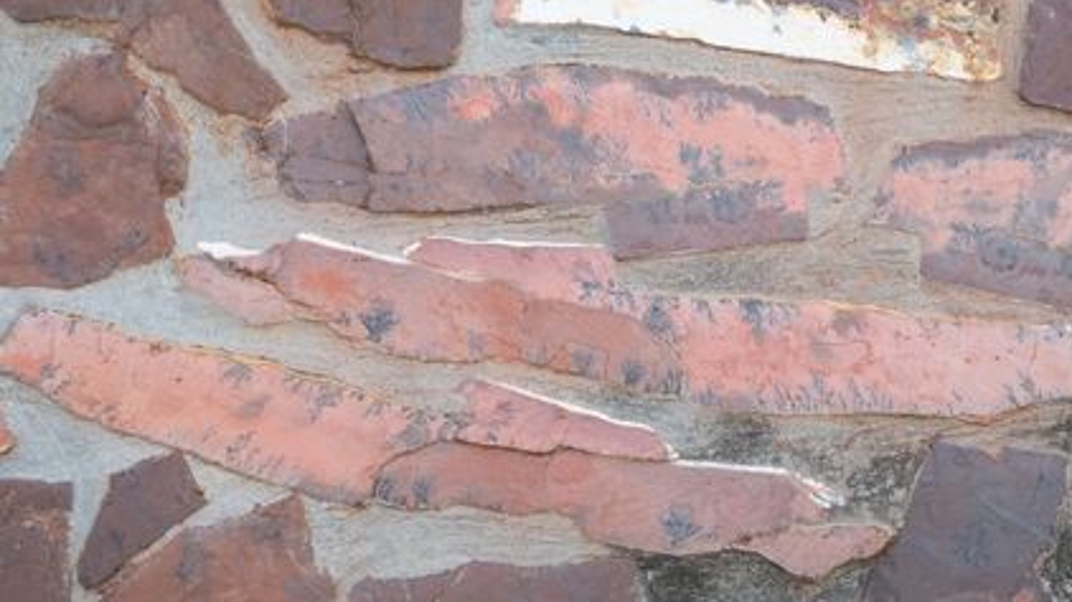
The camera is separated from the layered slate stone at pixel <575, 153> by 1.70m.
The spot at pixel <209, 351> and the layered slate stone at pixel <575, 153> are 0.25m apart.
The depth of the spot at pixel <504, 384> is 1.71m.
